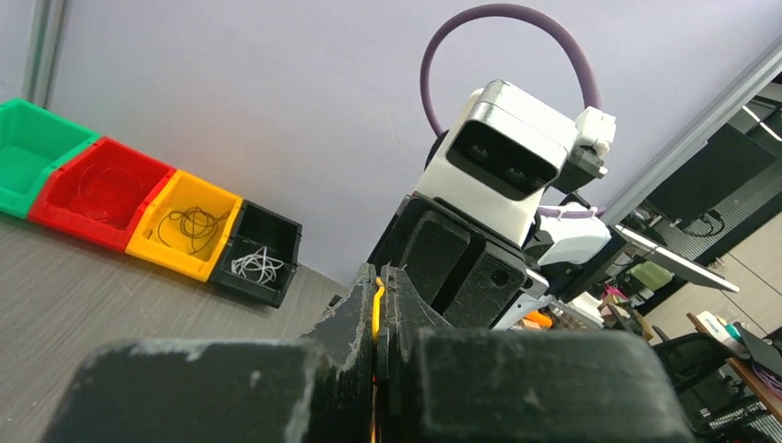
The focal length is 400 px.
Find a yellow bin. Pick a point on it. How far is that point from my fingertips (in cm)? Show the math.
Where the fingertips would meet: pixel (382, 271), depth ≈ 14.9 cm
Yellow bin: pixel (183, 230), depth ≈ 69.6 cm
Ahead = object depth − fingertip depth = 69.6 − 14.9 = 54.7 cm
Right of the fingertips ≈ -36.2 cm
Down from the fingertips ≈ -0.4 cm
Total distance = √(ahead² + right² + down²) = √(54.7² + (-36.2)² + (-0.4)²) = 65.6 cm
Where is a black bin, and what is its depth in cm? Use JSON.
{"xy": [262, 228], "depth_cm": 75.4}
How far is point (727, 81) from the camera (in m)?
0.664
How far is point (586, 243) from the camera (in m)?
0.445
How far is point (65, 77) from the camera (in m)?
0.705
